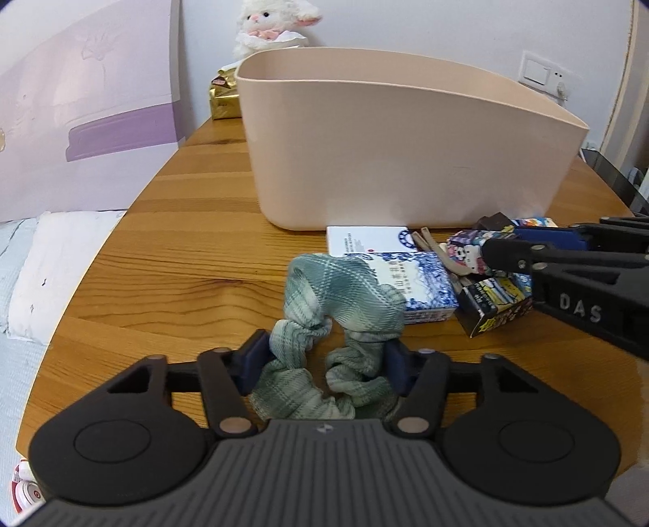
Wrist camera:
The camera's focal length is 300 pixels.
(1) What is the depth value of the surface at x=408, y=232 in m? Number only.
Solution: 0.210
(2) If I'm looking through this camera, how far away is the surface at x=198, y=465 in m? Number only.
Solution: 0.045
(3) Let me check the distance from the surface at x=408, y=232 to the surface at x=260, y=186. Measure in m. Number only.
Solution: 0.108
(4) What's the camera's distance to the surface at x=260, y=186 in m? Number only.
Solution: 0.198
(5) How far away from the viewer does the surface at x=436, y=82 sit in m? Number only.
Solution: 0.299
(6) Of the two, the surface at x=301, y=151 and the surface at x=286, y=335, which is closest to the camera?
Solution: surface at x=286, y=335
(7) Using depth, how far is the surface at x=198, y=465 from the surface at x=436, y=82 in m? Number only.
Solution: 0.394
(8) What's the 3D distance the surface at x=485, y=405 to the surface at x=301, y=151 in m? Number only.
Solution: 0.155
